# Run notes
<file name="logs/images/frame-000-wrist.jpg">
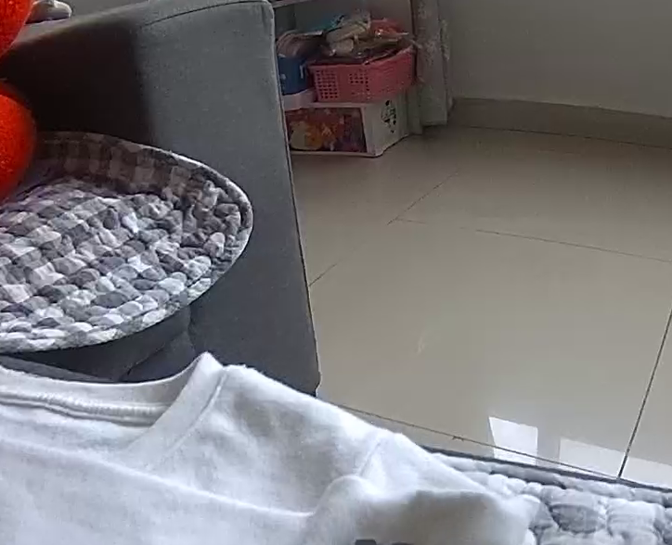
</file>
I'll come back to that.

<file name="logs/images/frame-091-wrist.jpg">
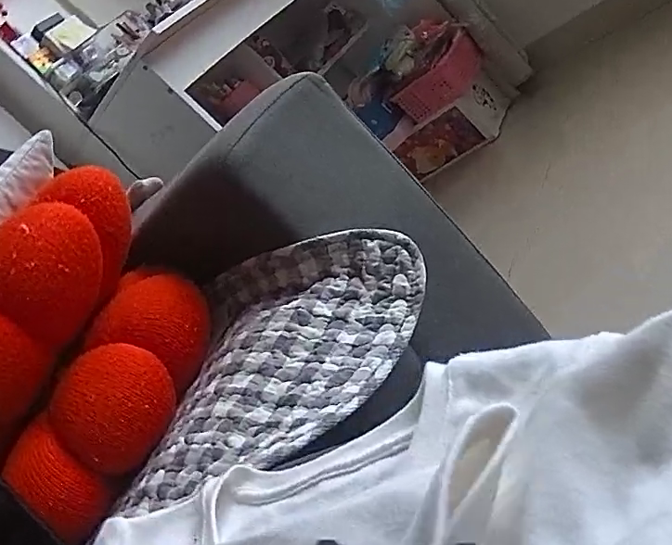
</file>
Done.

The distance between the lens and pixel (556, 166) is 143 centimeters.
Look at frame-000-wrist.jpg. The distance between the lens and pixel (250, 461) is 20 centimeters.
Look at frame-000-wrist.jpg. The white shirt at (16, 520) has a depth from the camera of 17 centimeters.
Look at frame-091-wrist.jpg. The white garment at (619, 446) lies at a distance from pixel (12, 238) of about 54 centimeters.
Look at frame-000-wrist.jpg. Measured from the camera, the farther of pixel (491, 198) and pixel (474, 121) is pixel (474, 121).
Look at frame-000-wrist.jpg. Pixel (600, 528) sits 17 centimeters from the camera.
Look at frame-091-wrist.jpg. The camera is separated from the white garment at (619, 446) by 16 centimeters.
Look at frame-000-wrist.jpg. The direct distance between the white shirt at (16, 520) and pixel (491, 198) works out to 142 centimeters.
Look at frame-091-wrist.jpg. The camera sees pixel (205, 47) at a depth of 126 centimeters.
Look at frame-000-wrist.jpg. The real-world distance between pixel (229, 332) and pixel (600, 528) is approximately 55 centimeters.
